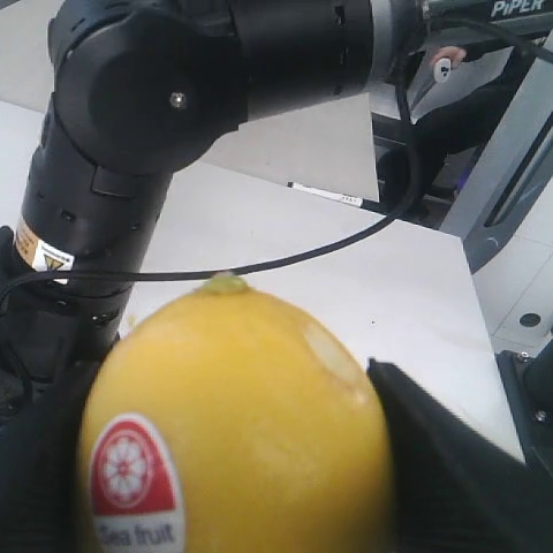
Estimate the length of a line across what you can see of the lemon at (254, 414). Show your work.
Physical size: about 4.9 cm
Edge pixels: (83, 414), (383, 414)
Size in the image = 383 - 83 = 300 px
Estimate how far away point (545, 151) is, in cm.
109.3
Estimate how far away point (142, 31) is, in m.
0.196
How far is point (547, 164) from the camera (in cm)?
110.1
